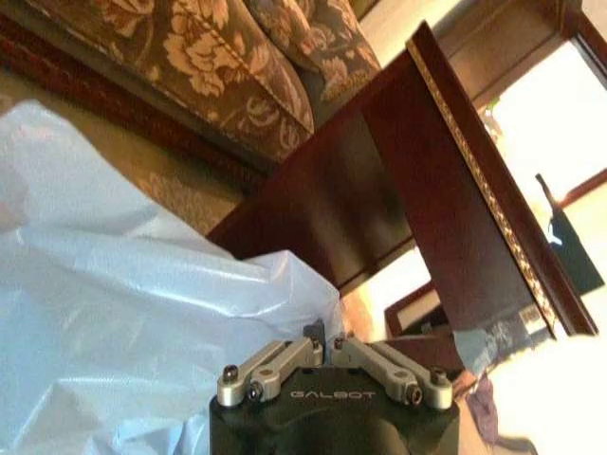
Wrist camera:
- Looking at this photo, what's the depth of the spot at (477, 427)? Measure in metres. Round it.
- 2.15 m
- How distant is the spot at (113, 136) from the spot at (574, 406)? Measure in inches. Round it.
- 116 in
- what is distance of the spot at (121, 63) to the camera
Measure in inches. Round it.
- 26 in
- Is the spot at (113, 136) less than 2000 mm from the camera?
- yes
